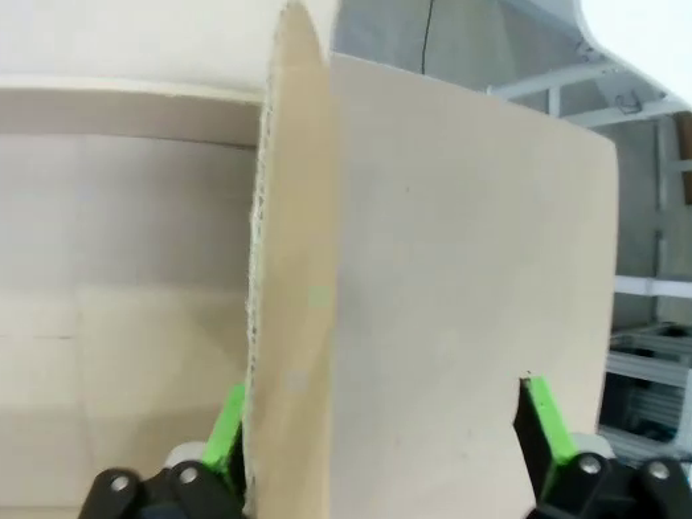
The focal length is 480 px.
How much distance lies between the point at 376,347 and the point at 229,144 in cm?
18.3

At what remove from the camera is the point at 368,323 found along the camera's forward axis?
14.05 inches

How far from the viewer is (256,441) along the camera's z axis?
0.117 meters

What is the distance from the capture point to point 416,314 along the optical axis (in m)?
0.377

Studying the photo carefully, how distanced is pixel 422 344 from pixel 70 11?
0.358 metres

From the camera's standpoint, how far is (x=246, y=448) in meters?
0.114

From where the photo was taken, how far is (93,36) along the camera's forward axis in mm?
252

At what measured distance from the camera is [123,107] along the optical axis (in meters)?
0.205

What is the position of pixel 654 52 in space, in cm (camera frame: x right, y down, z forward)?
(46.1, -31.4, 56.9)

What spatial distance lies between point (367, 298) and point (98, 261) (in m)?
0.191

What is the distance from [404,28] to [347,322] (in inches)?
45.39

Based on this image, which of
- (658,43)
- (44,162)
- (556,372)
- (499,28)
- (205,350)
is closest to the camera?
(44,162)

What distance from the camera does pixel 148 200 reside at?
0.904ft

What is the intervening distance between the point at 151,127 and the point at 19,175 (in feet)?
0.299

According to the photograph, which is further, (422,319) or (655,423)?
(655,423)

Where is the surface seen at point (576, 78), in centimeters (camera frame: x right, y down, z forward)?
(42.5, -33.8, 77.9)

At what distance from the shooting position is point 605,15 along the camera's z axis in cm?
50.5

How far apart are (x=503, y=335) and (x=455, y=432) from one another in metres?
0.099

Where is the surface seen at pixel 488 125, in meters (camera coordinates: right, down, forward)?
(0.127, -0.120, 0.405)

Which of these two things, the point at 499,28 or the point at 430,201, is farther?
the point at 499,28

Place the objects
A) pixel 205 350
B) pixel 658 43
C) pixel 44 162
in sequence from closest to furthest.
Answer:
pixel 44 162, pixel 205 350, pixel 658 43

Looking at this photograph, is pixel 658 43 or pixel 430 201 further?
pixel 658 43

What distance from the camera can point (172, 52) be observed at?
0.276 meters
